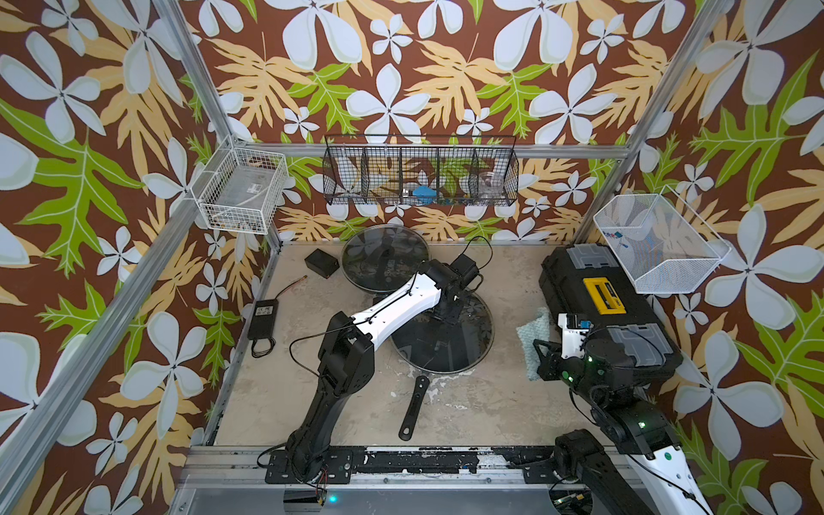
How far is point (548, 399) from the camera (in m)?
0.865
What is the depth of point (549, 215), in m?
1.165
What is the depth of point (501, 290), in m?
1.093
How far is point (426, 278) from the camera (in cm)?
62.4
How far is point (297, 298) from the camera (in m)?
1.071
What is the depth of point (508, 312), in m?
1.037
